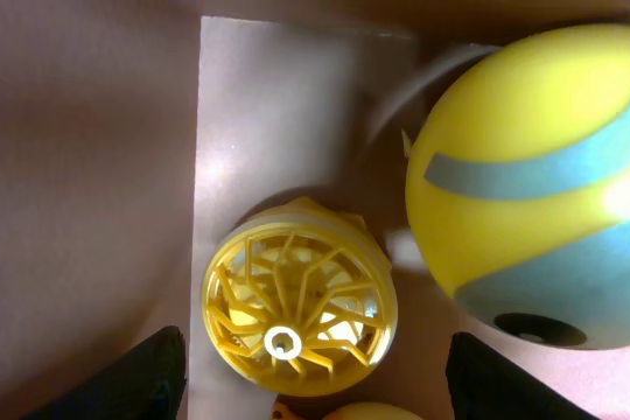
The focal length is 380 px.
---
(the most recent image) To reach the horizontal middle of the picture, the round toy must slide left.
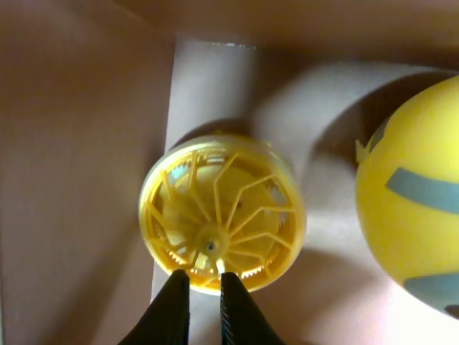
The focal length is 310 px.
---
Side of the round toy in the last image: right.
